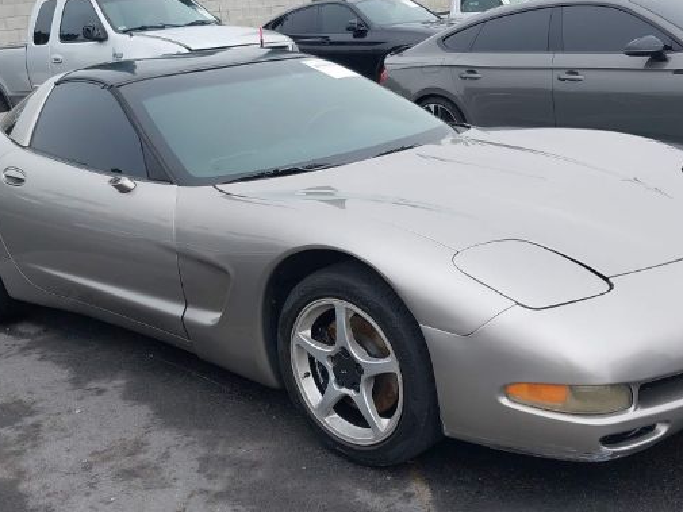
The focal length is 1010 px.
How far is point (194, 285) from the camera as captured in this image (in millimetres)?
3887

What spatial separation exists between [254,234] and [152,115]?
1.00m

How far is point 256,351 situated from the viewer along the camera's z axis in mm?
3744

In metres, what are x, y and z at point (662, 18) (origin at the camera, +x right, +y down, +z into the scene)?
(2.25, -1.67, 7.17)

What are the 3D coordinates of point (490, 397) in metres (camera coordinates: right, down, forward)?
(0.44, 0.42, 3.00)

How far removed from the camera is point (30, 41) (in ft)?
39.9

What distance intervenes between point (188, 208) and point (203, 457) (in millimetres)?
952

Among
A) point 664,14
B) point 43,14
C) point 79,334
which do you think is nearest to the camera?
point 79,334

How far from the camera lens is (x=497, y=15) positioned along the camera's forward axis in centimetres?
809

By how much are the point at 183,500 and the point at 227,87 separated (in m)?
1.96

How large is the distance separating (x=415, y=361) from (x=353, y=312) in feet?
1.03

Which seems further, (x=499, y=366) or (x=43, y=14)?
(x=43, y=14)

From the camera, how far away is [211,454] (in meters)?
3.70

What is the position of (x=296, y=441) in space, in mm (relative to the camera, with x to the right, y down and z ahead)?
(-167, 690, 3746)

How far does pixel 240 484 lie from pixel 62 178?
5.95 ft

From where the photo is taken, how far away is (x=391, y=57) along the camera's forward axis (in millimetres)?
8820

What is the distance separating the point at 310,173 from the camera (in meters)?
3.96

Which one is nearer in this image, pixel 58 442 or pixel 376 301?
pixel 376 301

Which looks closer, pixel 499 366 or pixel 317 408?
pixel 499 366

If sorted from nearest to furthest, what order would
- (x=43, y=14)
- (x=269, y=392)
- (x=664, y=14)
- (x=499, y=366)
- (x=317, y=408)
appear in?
(x=499, y=366), (x=317, y=408), (x=269, y=392), (x=664, y=14), (x=43, y=14)

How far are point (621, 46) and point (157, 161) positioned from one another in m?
4.30

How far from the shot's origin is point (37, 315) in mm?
5539

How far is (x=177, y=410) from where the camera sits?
13.5ft
